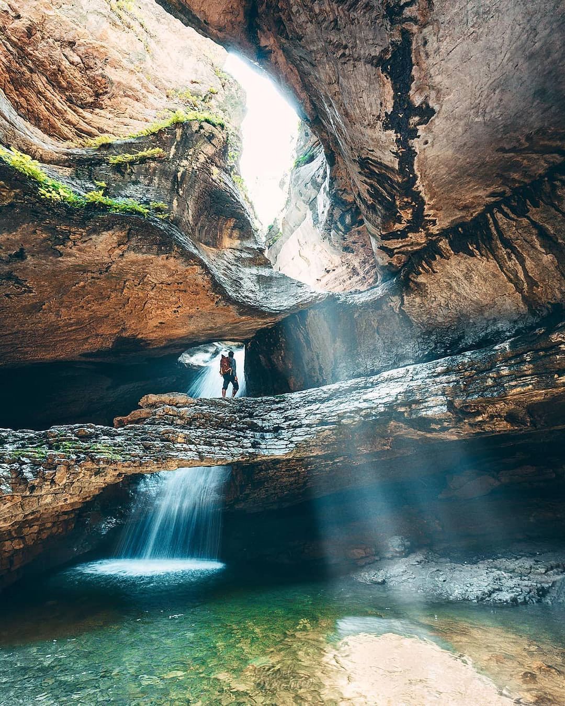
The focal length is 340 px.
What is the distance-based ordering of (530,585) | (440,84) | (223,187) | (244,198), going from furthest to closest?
(244,198)
(223,187)
(530,585)
(440,84)

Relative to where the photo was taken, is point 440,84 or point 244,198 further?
point 244,198

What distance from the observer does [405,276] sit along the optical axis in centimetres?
693

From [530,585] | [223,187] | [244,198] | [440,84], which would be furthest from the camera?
[244,198]

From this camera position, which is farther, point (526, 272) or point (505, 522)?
point (505, 522)

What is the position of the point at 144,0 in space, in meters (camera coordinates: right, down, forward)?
(-4.34, -11.06, 10.52)

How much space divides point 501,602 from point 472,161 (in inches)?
251

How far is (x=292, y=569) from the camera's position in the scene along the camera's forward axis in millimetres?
7508

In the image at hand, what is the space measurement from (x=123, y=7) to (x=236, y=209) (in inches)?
274

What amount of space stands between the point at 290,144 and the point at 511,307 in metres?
15.3

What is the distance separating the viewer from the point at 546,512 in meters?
6.51

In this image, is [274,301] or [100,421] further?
[100,421]

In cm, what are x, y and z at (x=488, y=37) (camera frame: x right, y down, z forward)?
(212, -323, 344)

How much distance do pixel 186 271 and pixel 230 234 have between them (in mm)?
2622

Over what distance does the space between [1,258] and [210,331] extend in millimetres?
4345

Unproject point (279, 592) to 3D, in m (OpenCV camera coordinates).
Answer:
(-0.06, 4.14, 5.78)

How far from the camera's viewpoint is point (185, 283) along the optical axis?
7.30 metres

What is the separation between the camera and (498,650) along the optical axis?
133 inches

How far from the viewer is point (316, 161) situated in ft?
41.5

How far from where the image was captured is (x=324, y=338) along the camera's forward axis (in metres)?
8.38

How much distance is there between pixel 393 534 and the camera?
745 cm

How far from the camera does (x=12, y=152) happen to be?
4.90 metres

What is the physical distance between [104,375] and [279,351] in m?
5.25
